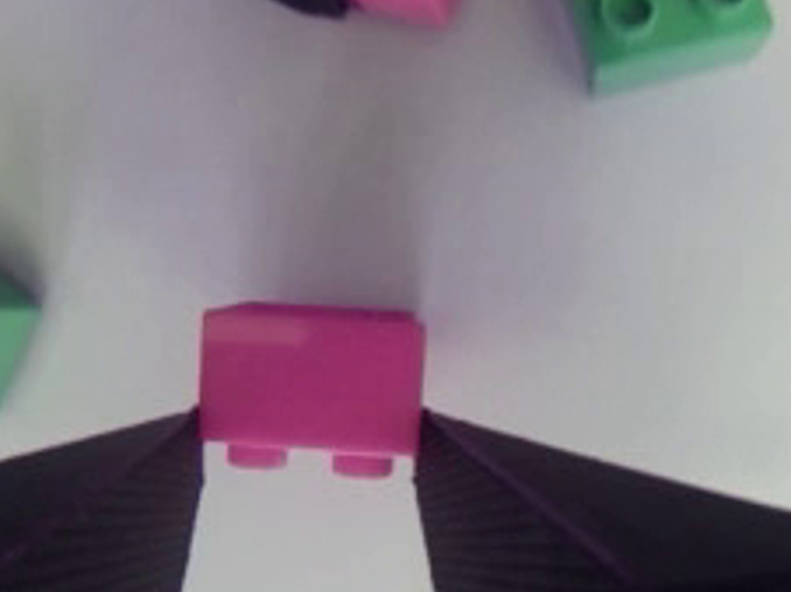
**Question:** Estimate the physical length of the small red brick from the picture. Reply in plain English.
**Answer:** Looks like 3.0cm.

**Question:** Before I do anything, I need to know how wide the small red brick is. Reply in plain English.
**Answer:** 2.0cm or so.

